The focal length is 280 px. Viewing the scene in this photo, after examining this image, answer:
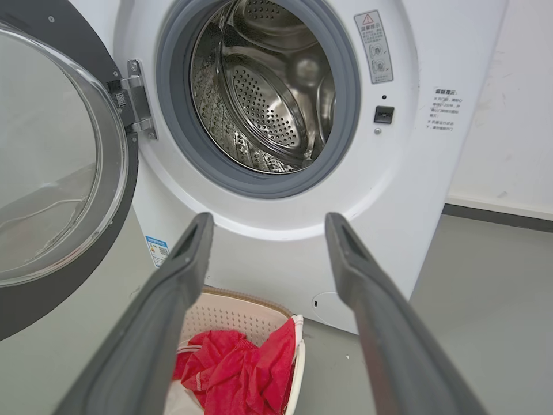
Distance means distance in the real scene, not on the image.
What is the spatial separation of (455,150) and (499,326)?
53.9cm

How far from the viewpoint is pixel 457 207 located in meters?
0.980

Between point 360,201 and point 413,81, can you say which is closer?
point 413,81

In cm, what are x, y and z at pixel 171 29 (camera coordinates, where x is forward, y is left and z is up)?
(41.8, 16.1, 27.2)

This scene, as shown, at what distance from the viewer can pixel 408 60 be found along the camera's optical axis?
333 millimetres

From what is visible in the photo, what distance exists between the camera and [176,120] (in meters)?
0.506

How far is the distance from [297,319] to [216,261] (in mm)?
242

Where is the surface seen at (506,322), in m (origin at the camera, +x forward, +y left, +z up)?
(0.660, -0.529, -0.265)

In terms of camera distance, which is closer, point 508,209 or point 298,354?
point 298,354

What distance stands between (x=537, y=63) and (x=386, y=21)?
27.28 inches

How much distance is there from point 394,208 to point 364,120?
134 millimetres

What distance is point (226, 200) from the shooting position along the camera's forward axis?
1.831ft

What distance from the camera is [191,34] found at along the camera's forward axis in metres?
0.449

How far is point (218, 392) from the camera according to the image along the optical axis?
47.9 cm

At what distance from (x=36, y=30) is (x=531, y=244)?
1.265 meters

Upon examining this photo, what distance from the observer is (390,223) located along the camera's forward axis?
0.437 m

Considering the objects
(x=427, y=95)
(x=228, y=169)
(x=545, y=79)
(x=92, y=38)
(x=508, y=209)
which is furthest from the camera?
(x=508, y=209)

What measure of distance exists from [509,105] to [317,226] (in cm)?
71.1

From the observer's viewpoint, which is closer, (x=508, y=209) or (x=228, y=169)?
(x=228, y=169)

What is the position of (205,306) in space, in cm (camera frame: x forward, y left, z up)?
(57.0, 14.5, -20.1)

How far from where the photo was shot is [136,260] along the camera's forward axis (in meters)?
0.847

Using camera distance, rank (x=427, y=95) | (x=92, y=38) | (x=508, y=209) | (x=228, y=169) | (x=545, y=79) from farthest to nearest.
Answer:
1. (x=508, y=209)
2. (x=545, y=79)
3. (x=228, y=169)
4. (x=92, y=38)
5. (x=427, y=95)

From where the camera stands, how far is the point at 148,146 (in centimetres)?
55.6
